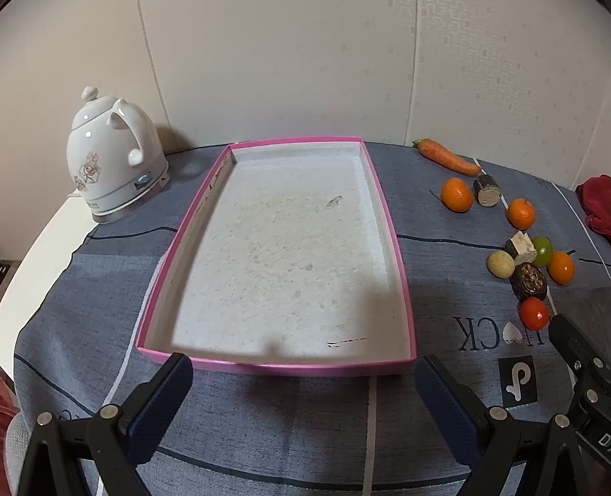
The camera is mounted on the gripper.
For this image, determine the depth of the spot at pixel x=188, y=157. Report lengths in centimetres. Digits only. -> 40.7
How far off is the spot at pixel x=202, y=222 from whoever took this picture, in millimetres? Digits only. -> 273
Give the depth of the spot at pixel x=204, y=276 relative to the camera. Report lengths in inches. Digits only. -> 9.0
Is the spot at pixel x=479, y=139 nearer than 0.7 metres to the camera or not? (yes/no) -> yes
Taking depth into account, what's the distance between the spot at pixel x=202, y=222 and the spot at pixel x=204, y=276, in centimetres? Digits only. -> 7.3
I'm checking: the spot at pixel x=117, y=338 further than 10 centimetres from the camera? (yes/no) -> yes
